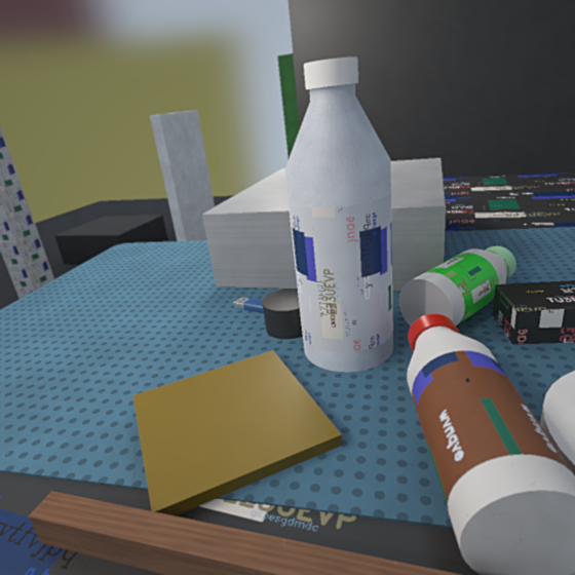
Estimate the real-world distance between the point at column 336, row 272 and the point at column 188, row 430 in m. 0.124
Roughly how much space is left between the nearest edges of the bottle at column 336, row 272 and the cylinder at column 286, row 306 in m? 0.005
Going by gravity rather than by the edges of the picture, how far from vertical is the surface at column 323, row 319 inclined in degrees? 0
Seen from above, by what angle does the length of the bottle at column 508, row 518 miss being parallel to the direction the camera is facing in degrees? 6
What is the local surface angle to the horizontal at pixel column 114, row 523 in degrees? 0
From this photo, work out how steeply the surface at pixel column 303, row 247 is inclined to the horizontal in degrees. 90
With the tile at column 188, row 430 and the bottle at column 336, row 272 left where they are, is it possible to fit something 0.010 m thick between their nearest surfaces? Yes.
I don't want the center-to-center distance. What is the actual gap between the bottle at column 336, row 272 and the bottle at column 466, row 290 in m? 0.016
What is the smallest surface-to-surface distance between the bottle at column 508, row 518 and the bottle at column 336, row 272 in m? 0.016
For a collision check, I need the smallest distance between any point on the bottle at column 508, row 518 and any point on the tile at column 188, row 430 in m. 0.040
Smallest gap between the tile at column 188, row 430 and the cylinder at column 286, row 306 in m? 0.027
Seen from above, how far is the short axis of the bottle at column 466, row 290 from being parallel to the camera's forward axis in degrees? 40
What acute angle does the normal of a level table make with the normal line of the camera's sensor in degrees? 67
